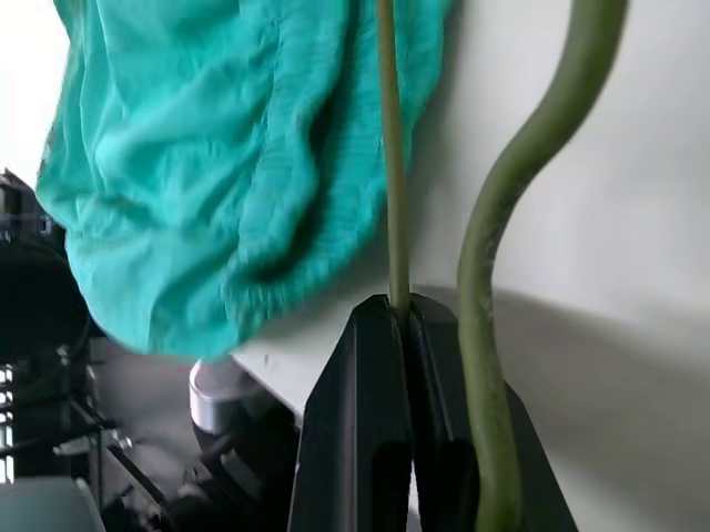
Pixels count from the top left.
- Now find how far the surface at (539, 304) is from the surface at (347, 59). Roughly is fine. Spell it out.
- Seven centimetres
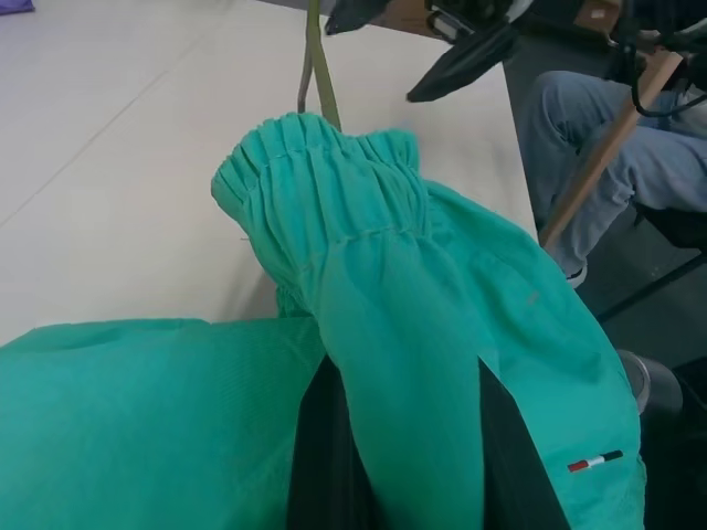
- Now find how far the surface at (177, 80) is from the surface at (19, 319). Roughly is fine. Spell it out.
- Thirty-one centimetres
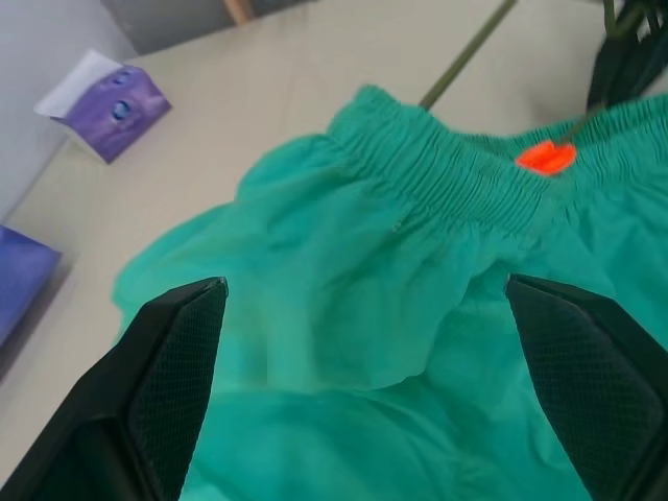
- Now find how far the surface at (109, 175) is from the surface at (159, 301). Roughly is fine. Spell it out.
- Fifty-one centimetres
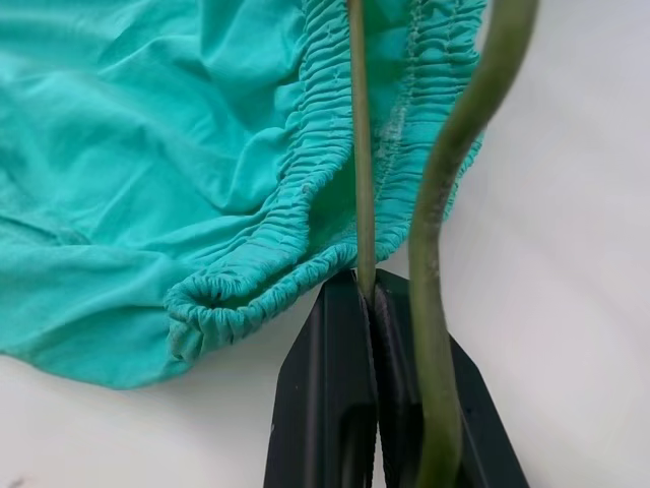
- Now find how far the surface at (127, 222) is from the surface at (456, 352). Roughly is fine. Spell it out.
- Ten centimetres
